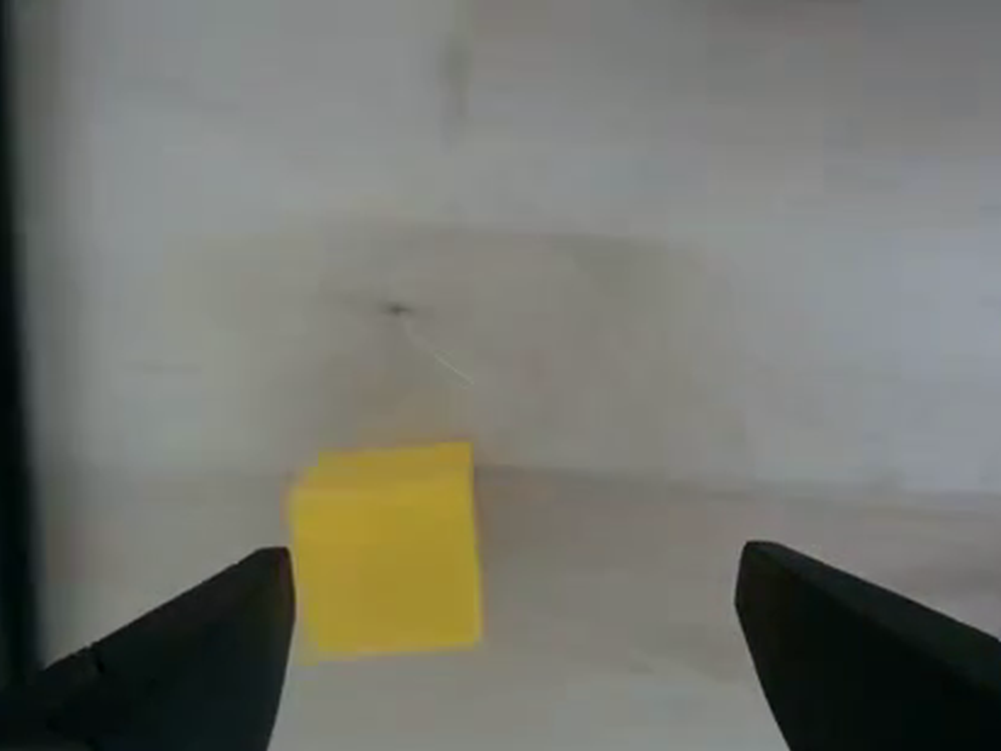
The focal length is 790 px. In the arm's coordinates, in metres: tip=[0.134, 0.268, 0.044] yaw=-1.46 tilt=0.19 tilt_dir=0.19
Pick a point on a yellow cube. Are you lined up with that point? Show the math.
Yellow cube: at (389, 574)
Going straight down, the gripper lands at: (496, 494)
Error right in the picture ≈ -0.020 m
Error up in the picture ≈ -0.008 m
Picture right, in the arm's axes = (cos(yaw), sin(yaw)) = (cos(-1.46), sin(-1.46)) = (0.111, -0.994)
Picture up, in the arm's axes = (-sin(yaw), cos(yaw)) = (0.994, 0.111)
Move = error right * picture right + error up * picture up = -0.020 * (0.111, -0.994) + (-0.008) * (0.994, 0.111) = (-0.010, 0.019) m
New position = tip + move = (0.134, 0.268) + (-0.010, 0.019) = (0.124, 0.287) m
Distance to move = sqrt((-0.010)^2 + 0.019^2) = 0.021 m
Lined up (within 0.02 m)? 0.021 >= 0.02, so no
